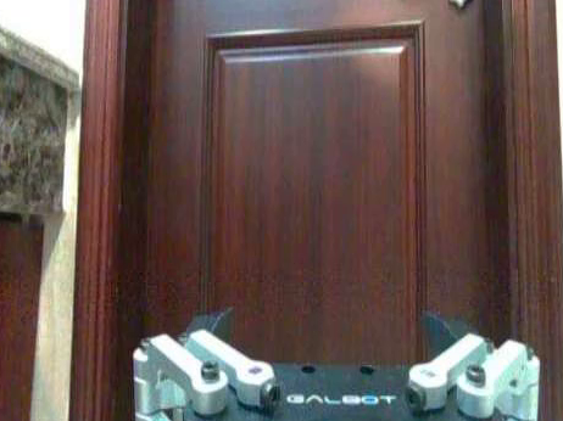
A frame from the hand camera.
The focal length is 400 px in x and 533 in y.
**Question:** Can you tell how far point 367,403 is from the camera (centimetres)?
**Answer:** The depth is 12.7 cm.

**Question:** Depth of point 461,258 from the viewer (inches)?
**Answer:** I'd say 27.7 in.

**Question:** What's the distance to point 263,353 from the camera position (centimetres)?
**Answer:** 78.0 cm.

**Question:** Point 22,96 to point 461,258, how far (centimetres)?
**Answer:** Estimated: 76.6 cm.

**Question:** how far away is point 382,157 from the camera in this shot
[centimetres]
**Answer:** Roughly 74.2 cm.

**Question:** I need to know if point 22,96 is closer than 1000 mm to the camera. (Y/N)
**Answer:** Y

